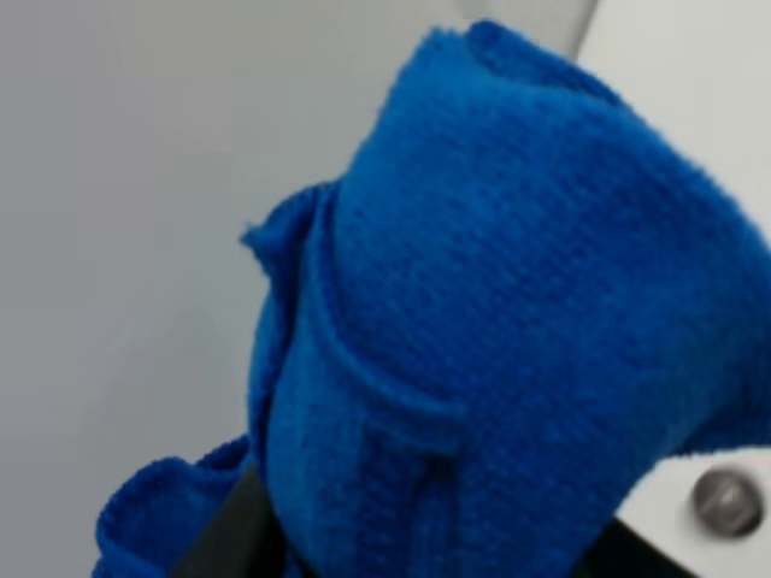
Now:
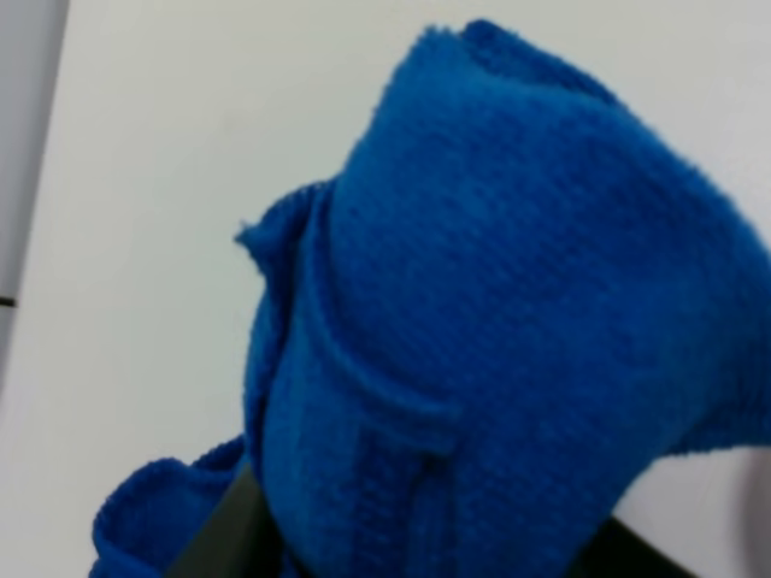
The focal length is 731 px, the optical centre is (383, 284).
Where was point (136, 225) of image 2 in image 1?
[684, 74]
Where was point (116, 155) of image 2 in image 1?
[668, 29]
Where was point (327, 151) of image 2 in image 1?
out of view
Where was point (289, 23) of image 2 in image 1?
out of view
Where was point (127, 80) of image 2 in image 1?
out of view
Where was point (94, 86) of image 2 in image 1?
out of view
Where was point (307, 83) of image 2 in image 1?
out of view
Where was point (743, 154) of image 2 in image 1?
out of view
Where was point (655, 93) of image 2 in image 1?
out of view
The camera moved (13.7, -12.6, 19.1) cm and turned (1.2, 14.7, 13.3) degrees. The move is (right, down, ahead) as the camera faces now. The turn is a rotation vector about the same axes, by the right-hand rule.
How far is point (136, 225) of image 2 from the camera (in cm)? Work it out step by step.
In image 1: (684, 74)
Lens distortion: small
Without the rotation = (684, 74) rotated by (-1.2, -14.7, -13.3) degrees = (432, 64)
Shift in x = 432 - 136 = 296 px
Pixels from centre = 432 - 383 = 49 px
Depth = (focal length * move right - pixels from centre * move ahead) / shift = (731 * 13.7 - 49 * 19.1) / 296 = (10014.7 - 935.9) / 296 = 9078.8 / 296 = 30.7 cm
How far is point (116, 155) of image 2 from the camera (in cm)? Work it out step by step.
In image 1: (668, 29)
Lens distortion: small
Without the rotation = (668, 29) rotated by (-1.2, -14.7, -13.3) degrees = (409, 25)
Shift in x = 409 - 116 = 293 px
Pixels from centre = 409 - 383 = 26 px
Depth = (focal length * move right - pixels from centre * move ahead) / shift = (731 * 13.7 - 26 * 19.1) / 293 = (10014.7 - 496.6) / 293 = 9518.1 / 293 = 32.5 cm
